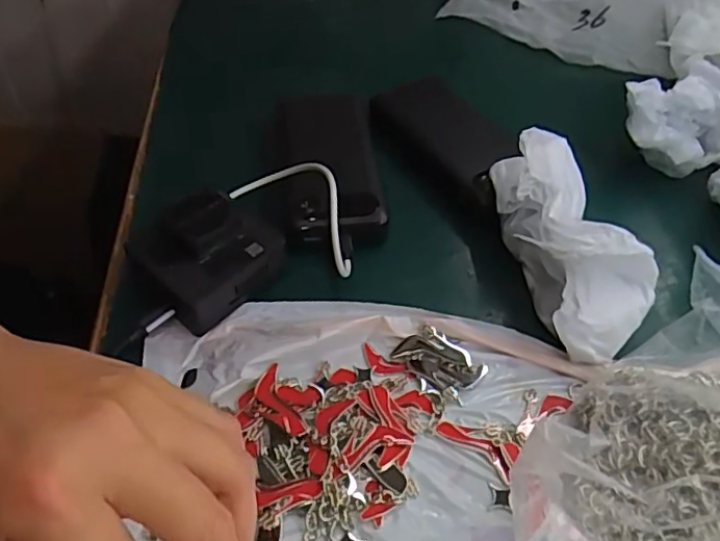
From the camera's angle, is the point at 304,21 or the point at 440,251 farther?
the point at 304,21

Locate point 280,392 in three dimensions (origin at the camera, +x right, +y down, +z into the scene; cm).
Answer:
(-4.5, 7.0, 34.6)

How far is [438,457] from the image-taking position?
32.9 cm

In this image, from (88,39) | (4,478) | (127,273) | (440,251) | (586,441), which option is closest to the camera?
(4,478)

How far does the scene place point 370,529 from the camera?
0.303 meters

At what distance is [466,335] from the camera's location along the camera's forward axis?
37.7 centimetres

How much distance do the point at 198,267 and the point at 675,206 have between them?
1.220ft

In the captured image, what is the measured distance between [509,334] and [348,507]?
14.4 cm

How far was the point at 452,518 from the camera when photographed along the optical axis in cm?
30.9

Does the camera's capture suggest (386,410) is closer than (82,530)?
No

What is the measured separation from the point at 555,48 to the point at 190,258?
0.423 meters

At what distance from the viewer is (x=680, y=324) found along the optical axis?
1.220 feet

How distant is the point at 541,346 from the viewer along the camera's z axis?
372 mm

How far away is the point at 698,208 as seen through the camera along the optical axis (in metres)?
0.479

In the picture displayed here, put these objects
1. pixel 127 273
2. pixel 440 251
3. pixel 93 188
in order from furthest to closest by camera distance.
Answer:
1. pixel 93 188
2. pixel 440 251
3. pixel 127 273

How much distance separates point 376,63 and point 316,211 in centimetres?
65.7

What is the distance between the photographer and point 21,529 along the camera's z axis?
0.158 metres

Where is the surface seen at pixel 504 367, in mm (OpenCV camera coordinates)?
(87, 59, 366)

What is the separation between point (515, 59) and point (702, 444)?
17.18 inches

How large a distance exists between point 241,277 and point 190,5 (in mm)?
648

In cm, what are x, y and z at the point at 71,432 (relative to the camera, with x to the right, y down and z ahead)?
(-8.0, 4.5, 16.9)

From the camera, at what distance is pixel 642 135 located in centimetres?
44.7

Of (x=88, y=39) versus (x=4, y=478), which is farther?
(x=88, y=39)
